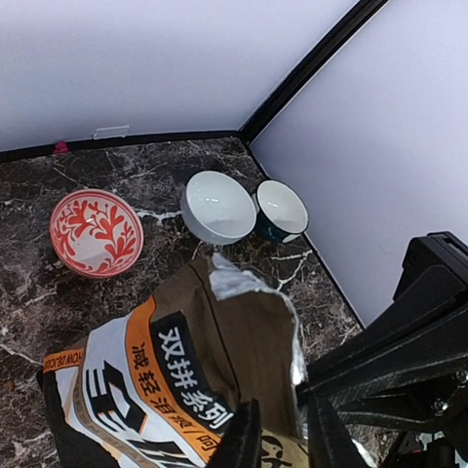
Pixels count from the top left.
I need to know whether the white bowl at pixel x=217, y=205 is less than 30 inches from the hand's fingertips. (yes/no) Yes.
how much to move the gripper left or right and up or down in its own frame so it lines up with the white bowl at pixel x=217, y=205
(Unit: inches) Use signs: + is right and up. (-3.9, -3.2)
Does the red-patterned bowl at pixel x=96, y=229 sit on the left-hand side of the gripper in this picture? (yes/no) Yes.
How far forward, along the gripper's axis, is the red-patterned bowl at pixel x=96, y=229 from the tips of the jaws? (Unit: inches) 11.4
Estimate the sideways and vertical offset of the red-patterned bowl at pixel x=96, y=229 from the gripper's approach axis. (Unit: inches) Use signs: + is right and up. (-9.2, -2.4)
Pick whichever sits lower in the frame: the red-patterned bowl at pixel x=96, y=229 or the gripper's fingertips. The gripper's fingertips.
